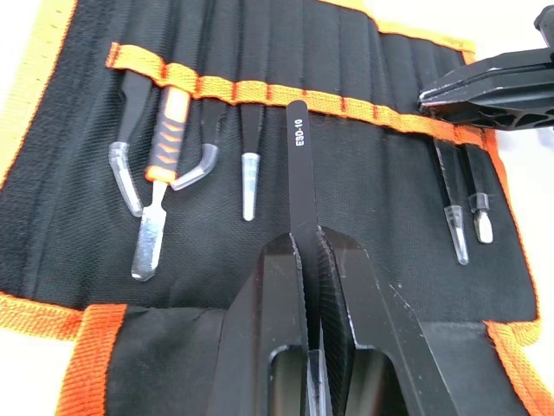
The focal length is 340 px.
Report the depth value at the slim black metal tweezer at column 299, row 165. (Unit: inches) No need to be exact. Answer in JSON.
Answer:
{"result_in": 5}
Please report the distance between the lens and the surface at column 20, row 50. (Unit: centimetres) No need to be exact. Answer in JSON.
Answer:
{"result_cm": 12}
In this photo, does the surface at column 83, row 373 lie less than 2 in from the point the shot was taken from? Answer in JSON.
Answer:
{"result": false}
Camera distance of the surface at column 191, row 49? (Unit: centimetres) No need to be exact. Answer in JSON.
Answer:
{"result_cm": 14}
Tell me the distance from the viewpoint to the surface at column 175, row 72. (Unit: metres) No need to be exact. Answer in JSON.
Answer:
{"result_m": 0.13}
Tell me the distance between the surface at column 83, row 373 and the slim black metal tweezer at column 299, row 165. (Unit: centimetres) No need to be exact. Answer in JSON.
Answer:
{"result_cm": 9}
